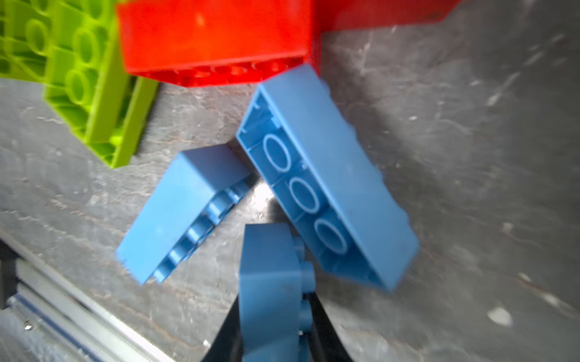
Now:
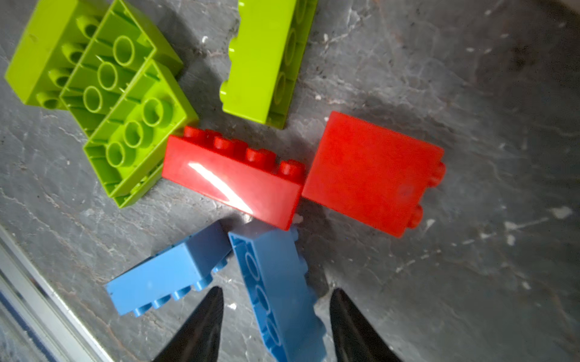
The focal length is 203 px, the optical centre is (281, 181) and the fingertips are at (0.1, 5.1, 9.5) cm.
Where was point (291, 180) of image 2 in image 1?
out of view
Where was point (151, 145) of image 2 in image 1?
[107, 47]
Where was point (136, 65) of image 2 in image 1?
out of view
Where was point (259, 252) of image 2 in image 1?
[279, 104]
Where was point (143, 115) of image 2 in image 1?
[90, 15]
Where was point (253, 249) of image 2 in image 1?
[269, 104]
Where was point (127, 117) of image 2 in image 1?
[75, 34]
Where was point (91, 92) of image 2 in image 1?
[35, 29]
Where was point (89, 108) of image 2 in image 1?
[38, 51]
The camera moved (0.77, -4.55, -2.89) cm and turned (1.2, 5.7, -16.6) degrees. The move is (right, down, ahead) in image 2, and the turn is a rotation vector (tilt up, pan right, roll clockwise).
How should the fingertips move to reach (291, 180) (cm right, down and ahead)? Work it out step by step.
In image 1: out of view, so can't triangulate
Depth ≈ 8.0 cm
Right of the camera = (x - centre x) · depth / focal length = (291 - 281) · 8.0 / 203 = 0.4 cm
Down from the camera = (y - centre y) · depth / focal length = (180 - 181) · 8.0 / 203 = 0.0 cm
Offset = (right, down, depth) - fingertips = (0.4, 0.0, 8.0) - (0.1, 5.1, 9.5) = (0.3, -5.1, -1.5) cm
Between the fingers? no
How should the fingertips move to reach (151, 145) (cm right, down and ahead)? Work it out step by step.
In image 1: (107, 47)
Lens distortion: small
With the camera's turn undone = (107, 47) rotated by (-1.2, -5.7, 16.6) degrees = (123, -8)
Parallax in y = -8 - 145 = -153 px
Pixels from centre = -8 - 181 = -189 px
Depth = (focal length · move down - pixels from centre · move ahead) / parallax = (203 · (-4.55) - (-189) · (-2.89)) / (-153) = (-923.65 - 546.21) / (-153) = -1469.86 / (-153) = 9.6 cm
Right of the camera = (x - centre x) · depth / focal length = (151 - 281) · 9.6 / 203 = -6.1 cm
Down from the camera = (y - centre y) · depth / focal length = (145 - 181) · 9.6 / 203 = -1.7 cm
Offset = (right, down, depth) - fingertips = (-6.1, -1.7, 9.6) - (0.1, 5.1, 9.5) = (-6.2, -6.8, 0.1) cm
Between the fingers? no
